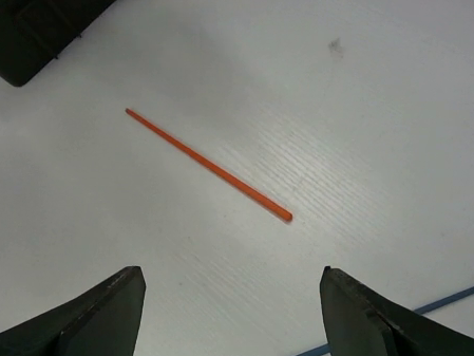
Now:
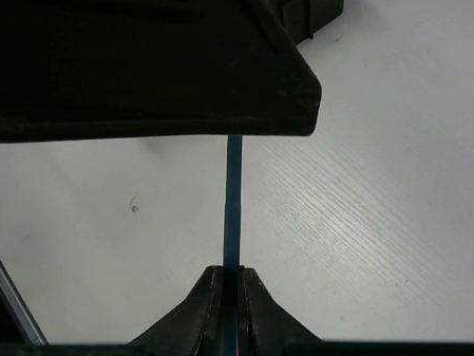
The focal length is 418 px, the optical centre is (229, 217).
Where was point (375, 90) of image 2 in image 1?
[205, 24]
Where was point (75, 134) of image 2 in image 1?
moved
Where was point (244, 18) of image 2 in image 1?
moved
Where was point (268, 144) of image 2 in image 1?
[106, 94]
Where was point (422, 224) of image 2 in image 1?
[248, 153]
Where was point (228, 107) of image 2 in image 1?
moved
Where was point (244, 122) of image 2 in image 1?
moved
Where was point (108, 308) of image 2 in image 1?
out of view
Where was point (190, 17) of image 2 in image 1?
moved
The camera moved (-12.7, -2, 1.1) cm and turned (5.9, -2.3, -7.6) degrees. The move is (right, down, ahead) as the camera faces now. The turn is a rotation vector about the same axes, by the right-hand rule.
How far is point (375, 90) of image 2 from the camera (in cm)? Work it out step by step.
In image 1: (205, 24)
Lens distortion: small
With the camera's turn undone = (205, 24) rotated by (-5.9, 2.3, 7.6) degrees = (244, 74)
Parallax in x = 244 − 375 = -131 px
Pixels from centre = 244 − 229 = 15 px
Depth = (focal length × move right − pixels from centre × move ahead) ÷ parallax = (418 × (-12.7) − 15 × 1.1) ÷ (-131) = (-5308.6 − 16.5) ÷ (-131) = -5325.1 ÷ (-131) = 40.6 cm
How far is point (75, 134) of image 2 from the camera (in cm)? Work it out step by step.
In image 1: it moved, so can't triangulate
Estimated depth ≈ 8.0 cm
